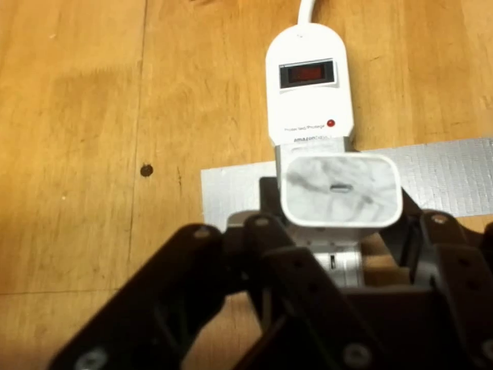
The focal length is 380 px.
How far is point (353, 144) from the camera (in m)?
0.244
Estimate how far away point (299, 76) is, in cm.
22.7
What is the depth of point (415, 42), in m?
0.255
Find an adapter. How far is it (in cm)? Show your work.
Location: (342, 195)
Endpoints: (280, 188), (401, 191)
Span in pixels = sqrt((401 - 280)**2 + (191 - 188)**2) = 121 px
True span ~ 4.5 cm
Distance = focal length * true span / span in pixels = 380 * 4.5 / 121 = 14.1 cm
